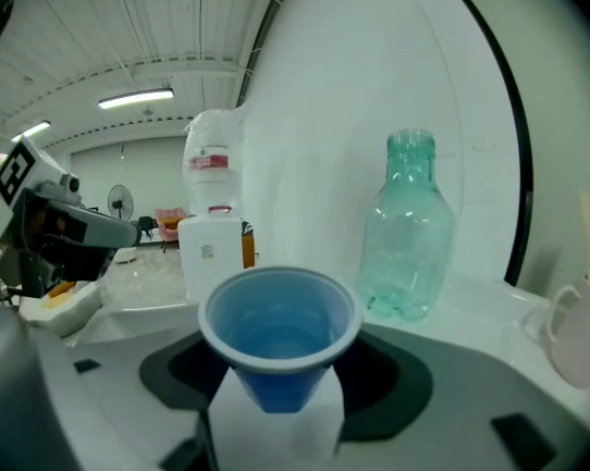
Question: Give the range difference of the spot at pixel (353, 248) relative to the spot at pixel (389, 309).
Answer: 0.275 m

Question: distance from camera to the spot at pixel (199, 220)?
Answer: 0.636 m

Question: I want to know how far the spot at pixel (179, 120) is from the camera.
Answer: 2.721 m

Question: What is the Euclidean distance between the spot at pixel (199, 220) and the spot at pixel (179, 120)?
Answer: 3.928 m

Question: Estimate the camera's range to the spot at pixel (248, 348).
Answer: 0.096 m

